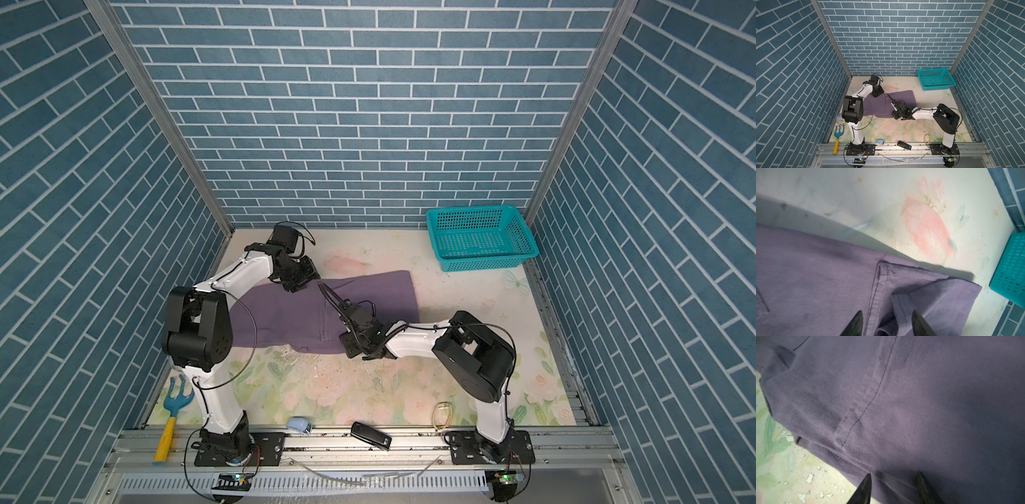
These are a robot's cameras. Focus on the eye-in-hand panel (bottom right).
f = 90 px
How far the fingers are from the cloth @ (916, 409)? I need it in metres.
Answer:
0.069m
